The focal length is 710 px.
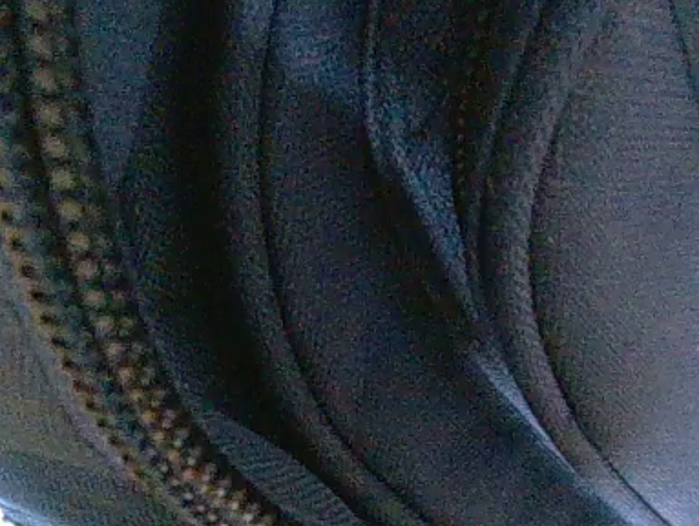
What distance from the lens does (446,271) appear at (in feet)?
0.305

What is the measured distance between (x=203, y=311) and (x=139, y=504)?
0.022 m

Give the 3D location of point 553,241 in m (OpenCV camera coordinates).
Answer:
(0.027, -0.003, 0.094)

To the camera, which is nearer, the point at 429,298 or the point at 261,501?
the point at 261,501

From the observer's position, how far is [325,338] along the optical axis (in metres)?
0.087

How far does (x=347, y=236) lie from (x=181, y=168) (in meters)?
0.021

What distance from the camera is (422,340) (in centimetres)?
9.6

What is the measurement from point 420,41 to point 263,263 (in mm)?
31

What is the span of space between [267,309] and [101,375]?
2.2 cm

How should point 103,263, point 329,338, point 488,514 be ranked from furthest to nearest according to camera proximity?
point 488,514
point 329,338
point 103,263

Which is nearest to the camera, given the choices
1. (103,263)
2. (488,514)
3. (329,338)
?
(103,263)

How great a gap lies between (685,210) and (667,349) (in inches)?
0.91

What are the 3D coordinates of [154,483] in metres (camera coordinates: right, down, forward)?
(-0.019, 0.022, 0.070)

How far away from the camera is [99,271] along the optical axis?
0.062 metres

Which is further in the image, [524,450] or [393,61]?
[524,450]

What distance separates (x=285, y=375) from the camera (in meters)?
0.085

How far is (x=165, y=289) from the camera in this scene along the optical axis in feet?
0.254

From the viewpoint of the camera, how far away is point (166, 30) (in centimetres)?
6.8

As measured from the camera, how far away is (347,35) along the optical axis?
0.255ft

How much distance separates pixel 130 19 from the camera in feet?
0.212

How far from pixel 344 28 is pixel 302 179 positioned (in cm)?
1.6

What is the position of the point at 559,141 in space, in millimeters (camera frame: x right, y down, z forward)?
(26, -15, 88)
